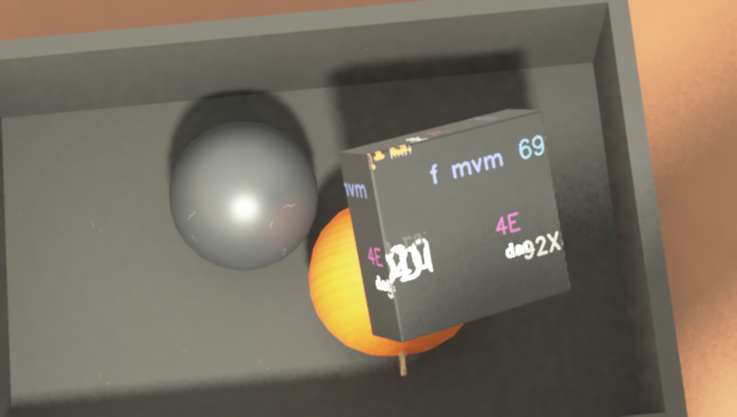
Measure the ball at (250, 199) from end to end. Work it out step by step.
Actual span ≈ 6.5 cm
Edge pixels: (177, 163), (310, 229)
Span in the image = √((310 - 177)² + (229 - 163)²) = 148 px
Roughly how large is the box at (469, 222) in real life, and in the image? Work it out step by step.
Actual span ≈ 8.7 cm
Edge pixels: (355, 244), (556, 207)
Span in the image = √((556 - 355)² + (244 - 207)²) = 204 px
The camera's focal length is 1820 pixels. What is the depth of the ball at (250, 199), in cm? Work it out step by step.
Depth = focal length × actual span / span in the image = 1820 × 6.5 / 148 = 79.9 cm
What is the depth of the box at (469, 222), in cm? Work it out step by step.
Depth = focal length × actual span / span in the image = 1820 × 8.7 / 204 = 77.6 cm
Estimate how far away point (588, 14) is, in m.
0.808
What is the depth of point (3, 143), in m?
0.861
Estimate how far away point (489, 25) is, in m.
0.810
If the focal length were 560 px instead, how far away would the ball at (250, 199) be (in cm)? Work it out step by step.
Depth = focal length × actual span / span in the image = 560 × 6.5 / 148 = 24.6 cm
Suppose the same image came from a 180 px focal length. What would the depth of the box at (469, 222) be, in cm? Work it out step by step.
Depth = focal length × actual span / span in the image = 180 × 8.7 / 204 = 7.7 cm
